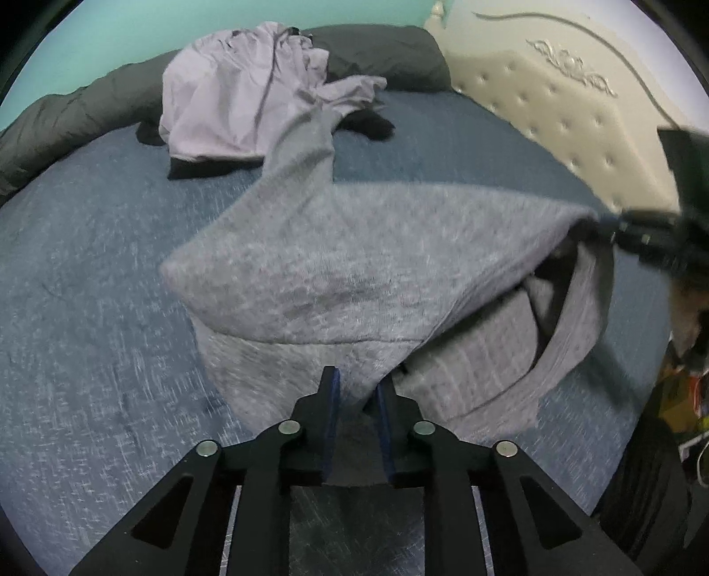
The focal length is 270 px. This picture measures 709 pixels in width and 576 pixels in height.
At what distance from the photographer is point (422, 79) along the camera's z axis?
714mm

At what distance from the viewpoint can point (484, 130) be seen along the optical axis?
64.8 centimetres

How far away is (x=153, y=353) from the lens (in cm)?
19.2

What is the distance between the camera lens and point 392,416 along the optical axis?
86 mm

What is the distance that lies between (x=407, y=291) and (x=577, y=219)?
0.152m

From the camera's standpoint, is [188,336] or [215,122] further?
[215,122]

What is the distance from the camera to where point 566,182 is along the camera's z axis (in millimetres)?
560

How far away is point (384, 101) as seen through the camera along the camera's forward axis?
66.4cm

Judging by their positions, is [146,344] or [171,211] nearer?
[146,344]

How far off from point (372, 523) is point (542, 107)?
112.9 cm

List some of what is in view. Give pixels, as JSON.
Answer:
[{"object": "blue bedspread", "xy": [89, 310]}, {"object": "grey knit sweater", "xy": [354, 265]}]

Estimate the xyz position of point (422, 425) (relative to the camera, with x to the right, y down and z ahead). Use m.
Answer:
(0.021, 0.037, 0.076)

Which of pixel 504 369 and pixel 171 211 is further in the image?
pixel 171 211

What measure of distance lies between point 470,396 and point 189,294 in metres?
0.208

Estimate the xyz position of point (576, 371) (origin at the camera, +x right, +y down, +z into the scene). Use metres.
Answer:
(0.278, 0.085, 0.249)

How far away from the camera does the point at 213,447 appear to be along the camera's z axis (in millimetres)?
63

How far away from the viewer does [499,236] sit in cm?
15.0

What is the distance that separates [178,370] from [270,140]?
0.364 metres
